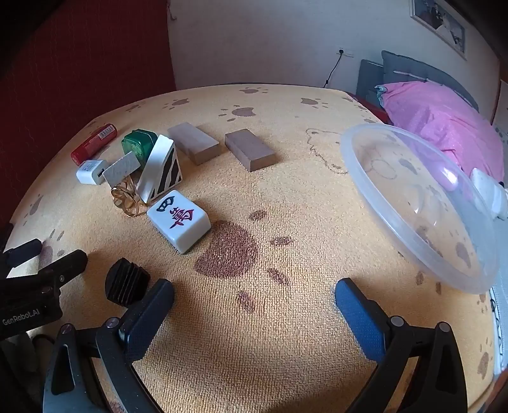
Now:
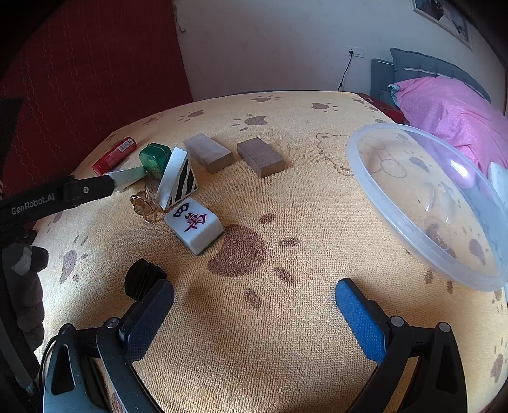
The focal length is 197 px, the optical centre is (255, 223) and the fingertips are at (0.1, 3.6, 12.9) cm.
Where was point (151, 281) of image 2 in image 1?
[135, 283]
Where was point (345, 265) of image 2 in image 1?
[339, 266]
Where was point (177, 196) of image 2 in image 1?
[160, 188]
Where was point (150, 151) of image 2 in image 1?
[135, 137]
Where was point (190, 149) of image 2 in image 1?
[174, 138]
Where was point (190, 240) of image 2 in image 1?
[175, 237]
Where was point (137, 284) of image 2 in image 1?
[119, 286]
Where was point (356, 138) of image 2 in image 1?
[349, 137]
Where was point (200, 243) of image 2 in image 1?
[186, 241]
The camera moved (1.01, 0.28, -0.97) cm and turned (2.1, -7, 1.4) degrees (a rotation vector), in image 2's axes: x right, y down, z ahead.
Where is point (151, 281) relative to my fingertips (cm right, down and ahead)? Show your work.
In image 1: (135, 283)
Lens distortion: too large to triangulate
Estimated depth ≈ 11.4 cm
Right of the camera ≈ -6.9 cm
Down from the camera ≈ 3.9 cm
From the fingertips = (right, down, depth) − fingertips = (-6.9, 3.9, 11.4) − (0.1, 3.6, 12.9) = (-7.0, 0.3, -1.5) cm
Would the fingertips close on that exact spot? no
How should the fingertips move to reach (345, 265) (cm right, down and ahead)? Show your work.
In image 1: (339, 266)
Lens distortion: small
Corrected for the turn = (339, 266) rotated by (-2.1, 7, -1.4) degrees = (371, 274)
Shift in x = 371 − 345 = 26 px
Pixels from centre = 371 − 255 = 116 px
Depth = (focal length × move right − pixels from centre × move ahead) ÷ shift = (197 × 1.01 − 116 × (-0.97)) ÷ 26 = (198.97 − (-112.52)) ÷ 26 = 311.49 ÷ 26 = 12.0 cm
Right of the camera ≈ 6.1 cm
Down from the camera ≈ 2.8 cm
From the fingertips = (right, down, depth) − fingertips = (6.1, 2.8, 12.0) − (0.1, 3.6, 12.9) = (6.0, -0.8, -0.9) cm
Would the fingertips close on that exact spot? no
